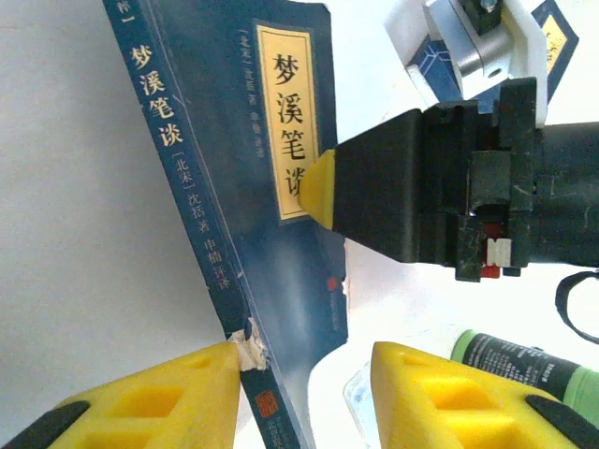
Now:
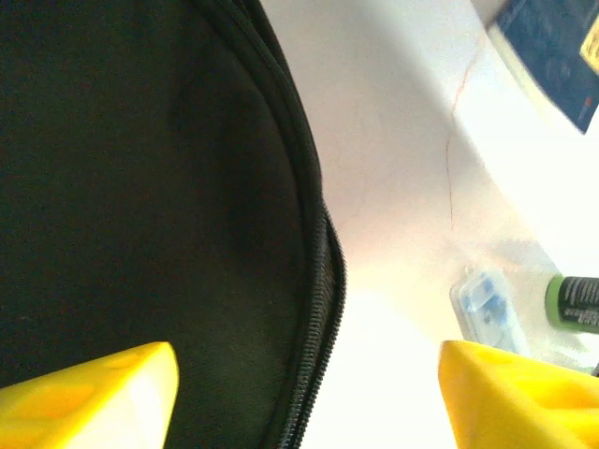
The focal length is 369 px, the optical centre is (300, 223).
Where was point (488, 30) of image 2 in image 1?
[408, 70]
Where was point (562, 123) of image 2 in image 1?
hidden
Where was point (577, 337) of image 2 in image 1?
hidden
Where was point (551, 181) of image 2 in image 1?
hidden
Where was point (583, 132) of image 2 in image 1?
hidden
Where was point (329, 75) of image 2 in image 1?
hidden
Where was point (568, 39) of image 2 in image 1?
hidden
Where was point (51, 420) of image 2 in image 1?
on the gripper
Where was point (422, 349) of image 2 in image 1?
out of view
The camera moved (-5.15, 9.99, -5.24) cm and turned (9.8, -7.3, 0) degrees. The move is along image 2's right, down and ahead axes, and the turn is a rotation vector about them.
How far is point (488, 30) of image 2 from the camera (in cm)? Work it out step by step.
In image 1: (408, 70)
Lens distortion: small
Without the rotation = (408, 70) rotated by (-9.8, 7.3, 0) degrees = (454, 135)
Shift in y = 135 - 30 = 105 px
Pixels from centre = 135 - 223 = -88 px
Depth = (focal length * move down - pixels from centre * move ahead) / shift = (369 * 9.99 - (-88) * (-5.24)) / 105 = (3686.31 - 461.12) / 105 = 3225.19 / 105 = 30.7 cm
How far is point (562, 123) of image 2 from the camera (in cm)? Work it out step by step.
In image 1: hidden, so can't triangulate
Depth by eye ≈ 32.5 cm
